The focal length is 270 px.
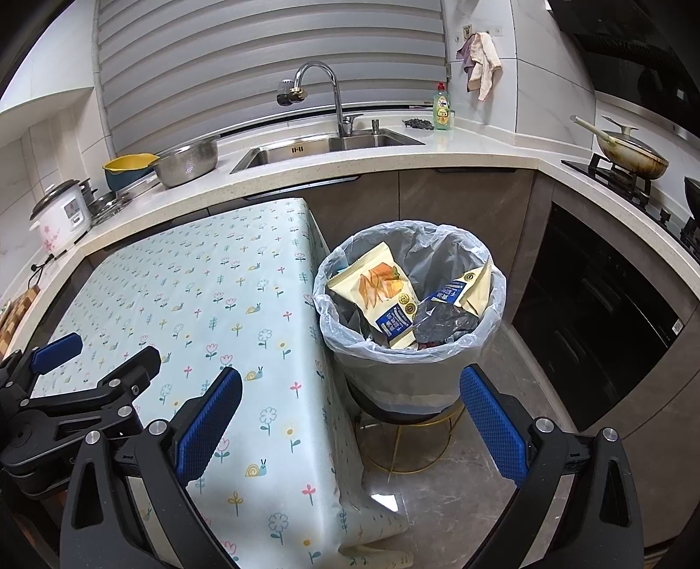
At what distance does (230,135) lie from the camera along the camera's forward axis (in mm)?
966

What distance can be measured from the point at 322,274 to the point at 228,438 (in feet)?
0.784

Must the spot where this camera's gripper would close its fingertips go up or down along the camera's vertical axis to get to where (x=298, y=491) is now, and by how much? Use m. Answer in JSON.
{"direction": "down", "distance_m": 0.114}

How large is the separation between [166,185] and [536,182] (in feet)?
4.103

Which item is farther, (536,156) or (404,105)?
(404,105)

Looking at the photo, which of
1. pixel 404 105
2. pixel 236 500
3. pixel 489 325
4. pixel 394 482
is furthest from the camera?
pixel 404 105

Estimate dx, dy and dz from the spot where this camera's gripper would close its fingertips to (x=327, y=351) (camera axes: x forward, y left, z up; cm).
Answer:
(18.9, 3.1, -3.1)

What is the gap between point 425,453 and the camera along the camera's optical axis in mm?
799

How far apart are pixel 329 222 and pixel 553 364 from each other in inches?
37.72

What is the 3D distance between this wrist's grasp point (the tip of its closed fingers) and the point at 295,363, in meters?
0.144

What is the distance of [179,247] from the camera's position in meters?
0.500

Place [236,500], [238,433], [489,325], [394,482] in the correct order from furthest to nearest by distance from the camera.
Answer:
[394,482] > [489,325] > [238,433] > [236,500]

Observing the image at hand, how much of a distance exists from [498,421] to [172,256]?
0.595 metres

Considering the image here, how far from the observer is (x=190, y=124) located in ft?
2.874

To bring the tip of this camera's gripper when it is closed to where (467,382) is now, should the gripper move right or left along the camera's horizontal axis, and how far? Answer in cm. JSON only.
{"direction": "right", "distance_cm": 4.7}

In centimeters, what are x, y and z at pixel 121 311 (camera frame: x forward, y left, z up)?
(35.5, 41.3, -3.1)

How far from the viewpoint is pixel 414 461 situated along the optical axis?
0.784 m

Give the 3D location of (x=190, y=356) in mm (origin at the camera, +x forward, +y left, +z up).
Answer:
(273, 190, -73)

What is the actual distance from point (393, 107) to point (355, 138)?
1.046ft

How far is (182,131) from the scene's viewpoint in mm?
884

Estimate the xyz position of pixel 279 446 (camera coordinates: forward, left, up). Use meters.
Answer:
(0.194, 0.060, -0.126)

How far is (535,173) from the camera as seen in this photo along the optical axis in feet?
2.289

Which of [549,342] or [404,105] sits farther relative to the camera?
[404,105]

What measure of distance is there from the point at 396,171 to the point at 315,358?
557 millimetres

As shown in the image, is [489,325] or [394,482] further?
[394,482]

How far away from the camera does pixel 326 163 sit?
0.591 metres

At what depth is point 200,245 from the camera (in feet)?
1.581
